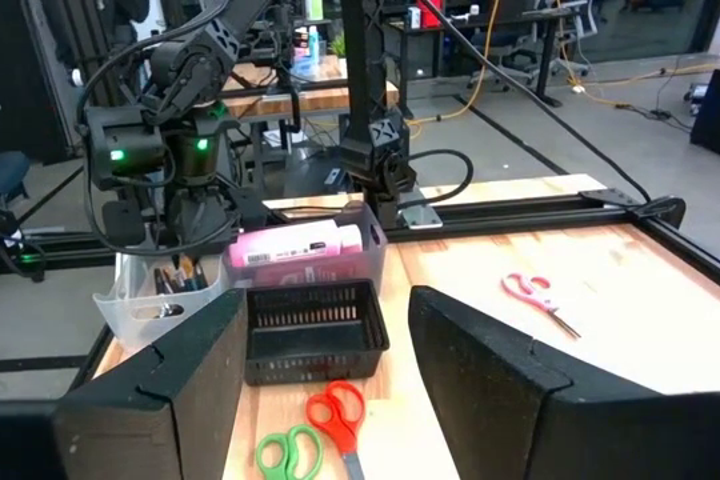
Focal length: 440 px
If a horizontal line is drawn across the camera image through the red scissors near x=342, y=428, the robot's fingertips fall above it.
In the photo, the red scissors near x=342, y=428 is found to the right of the gripper.
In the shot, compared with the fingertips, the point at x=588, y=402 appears lower.
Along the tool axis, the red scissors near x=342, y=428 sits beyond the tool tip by 202 millimetres.
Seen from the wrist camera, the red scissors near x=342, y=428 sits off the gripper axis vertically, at 238 millimetres down.
